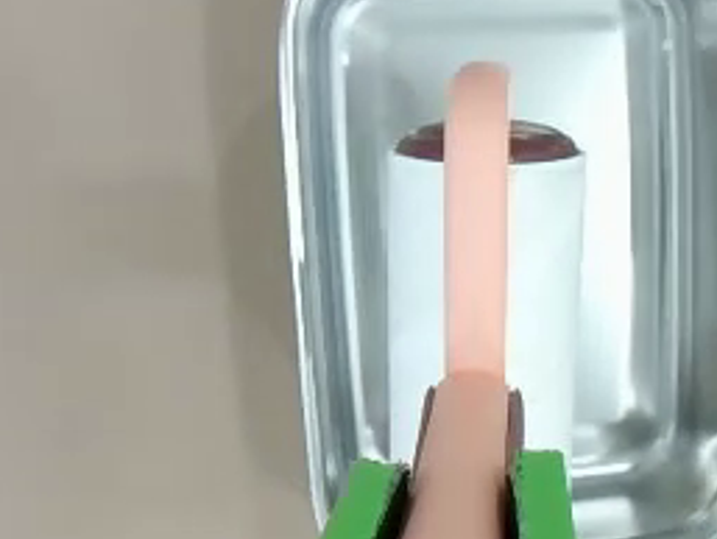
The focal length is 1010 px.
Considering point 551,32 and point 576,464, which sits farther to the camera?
point 576,464

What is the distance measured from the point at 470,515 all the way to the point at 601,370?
0.194 m

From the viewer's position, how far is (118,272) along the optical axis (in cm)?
31.8

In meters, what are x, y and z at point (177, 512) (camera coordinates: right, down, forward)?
(-0.062, 0.082, 0.335)

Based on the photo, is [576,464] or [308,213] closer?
[308,213]

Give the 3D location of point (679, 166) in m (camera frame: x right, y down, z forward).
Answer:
(0.099, -0.032, 0.303)

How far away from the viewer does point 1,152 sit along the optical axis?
31.1 centimetres

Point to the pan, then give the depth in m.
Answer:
(313, 160), 0.266 m

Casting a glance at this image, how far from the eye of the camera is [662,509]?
30.0 centimetres

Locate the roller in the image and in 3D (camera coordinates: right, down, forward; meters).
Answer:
[489,258], at (0.023, -0.002, 0.181)

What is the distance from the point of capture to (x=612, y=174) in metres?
0.309

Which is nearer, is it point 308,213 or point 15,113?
point 308,213

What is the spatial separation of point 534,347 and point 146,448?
164 millimetres

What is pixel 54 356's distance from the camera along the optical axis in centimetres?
32.4

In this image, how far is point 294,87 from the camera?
0.250 m

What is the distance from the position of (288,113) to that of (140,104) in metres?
0.078

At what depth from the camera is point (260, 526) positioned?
33.5cm

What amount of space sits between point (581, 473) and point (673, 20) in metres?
0.149

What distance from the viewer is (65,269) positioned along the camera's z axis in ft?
1.045
